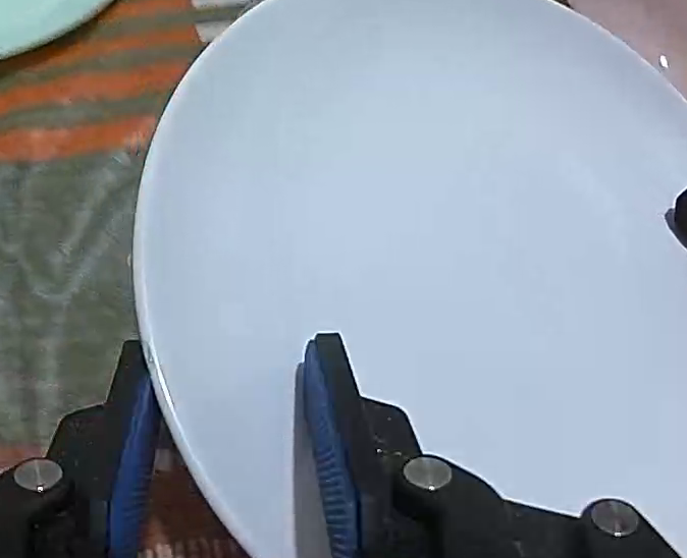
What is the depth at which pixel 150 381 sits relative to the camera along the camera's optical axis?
0.348 ft

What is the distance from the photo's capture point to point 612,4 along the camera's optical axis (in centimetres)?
31.8

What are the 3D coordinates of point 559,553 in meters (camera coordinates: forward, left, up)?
(0.077, -0.030, -0.038)

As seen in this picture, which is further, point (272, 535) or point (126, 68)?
point (126, 68)

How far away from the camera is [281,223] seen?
139 millimetres

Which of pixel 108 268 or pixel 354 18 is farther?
pixel 108 268

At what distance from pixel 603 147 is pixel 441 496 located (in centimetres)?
14.5

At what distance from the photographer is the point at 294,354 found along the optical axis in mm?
129

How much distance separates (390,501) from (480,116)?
0.125 metres

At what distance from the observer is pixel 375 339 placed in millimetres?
140

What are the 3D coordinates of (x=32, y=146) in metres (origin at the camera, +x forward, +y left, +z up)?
(0.207, 0.114, 0.048)

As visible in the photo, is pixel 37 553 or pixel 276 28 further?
pixel 276 28

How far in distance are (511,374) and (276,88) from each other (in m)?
0.091

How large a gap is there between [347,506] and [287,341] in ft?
0.167

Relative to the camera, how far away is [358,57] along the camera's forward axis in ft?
0.529

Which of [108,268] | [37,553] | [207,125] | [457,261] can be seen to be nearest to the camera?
[37,553]

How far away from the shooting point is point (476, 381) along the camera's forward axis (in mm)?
146

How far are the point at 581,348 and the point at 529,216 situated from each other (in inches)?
1.55

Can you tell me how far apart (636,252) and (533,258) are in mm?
40

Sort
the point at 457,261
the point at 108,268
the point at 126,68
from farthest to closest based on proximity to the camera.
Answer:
the point at 126,68
the point at 108,268
the point at 457,261

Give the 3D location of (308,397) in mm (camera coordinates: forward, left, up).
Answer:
(116, 6, -22)

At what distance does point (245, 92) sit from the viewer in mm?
141

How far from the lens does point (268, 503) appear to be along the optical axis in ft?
0.356
